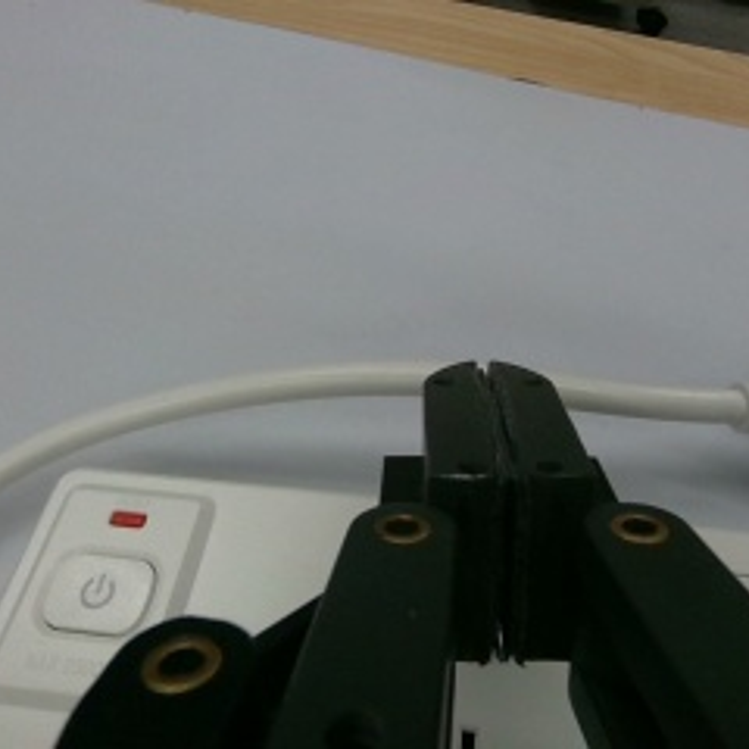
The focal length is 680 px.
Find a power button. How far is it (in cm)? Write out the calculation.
Location: (101, 591)
Edges: (47, 588), (149, 601)
Apparent size = √((149 − 47)² + (601 − 588)²) = 103 px
True size ≈ 1.8 cm
Depth = focal length × true size / apparent size = 680 × 1.8 / 103 = 11.9 cm
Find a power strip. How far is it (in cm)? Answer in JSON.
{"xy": [154, 547], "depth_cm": 12.2}
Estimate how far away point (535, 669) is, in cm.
9.2
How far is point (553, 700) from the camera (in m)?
0.10
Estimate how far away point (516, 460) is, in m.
0.08
